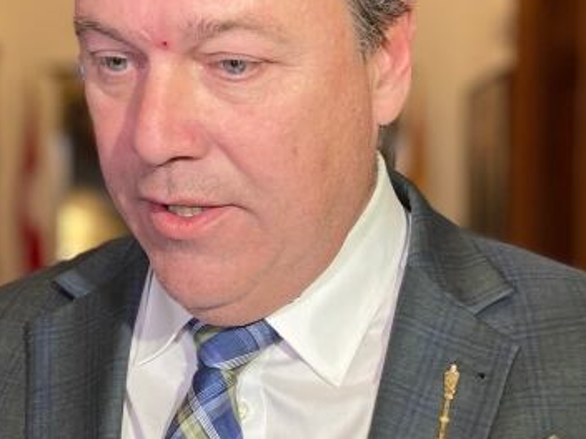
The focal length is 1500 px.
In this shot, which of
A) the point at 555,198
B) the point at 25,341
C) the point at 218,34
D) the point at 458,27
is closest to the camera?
the point at 218,34

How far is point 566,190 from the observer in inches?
286

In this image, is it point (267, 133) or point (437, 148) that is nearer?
point (267, 133)

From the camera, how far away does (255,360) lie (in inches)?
64.8

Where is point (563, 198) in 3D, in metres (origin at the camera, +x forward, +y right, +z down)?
(7.30, 1.31, -0.10)

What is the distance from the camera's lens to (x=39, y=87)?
9255mm

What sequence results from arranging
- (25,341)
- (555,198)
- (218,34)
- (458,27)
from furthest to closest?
(458,27) > (555,198) > (25,341) > (218,34)

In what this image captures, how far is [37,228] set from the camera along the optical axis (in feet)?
31.0

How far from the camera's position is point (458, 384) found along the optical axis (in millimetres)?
1580

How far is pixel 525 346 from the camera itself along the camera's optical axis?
5.30 ft

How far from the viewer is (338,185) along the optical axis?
62.4 inches

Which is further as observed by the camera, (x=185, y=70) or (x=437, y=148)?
(x=437, y=148)

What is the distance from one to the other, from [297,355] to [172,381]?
0.15 metres

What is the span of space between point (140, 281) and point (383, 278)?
0.95ft

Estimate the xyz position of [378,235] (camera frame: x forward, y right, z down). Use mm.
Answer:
(1714, 98, 18)

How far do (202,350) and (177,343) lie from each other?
0.07m

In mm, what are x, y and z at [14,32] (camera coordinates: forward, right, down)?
(9260, -1731, -1163)

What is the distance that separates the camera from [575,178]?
7.13 metres

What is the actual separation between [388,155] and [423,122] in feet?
23.0

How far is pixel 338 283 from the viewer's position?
1657 millimetres

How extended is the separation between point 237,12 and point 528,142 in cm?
586

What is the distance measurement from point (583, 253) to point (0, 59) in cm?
455

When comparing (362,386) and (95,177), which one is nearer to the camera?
(362,386)
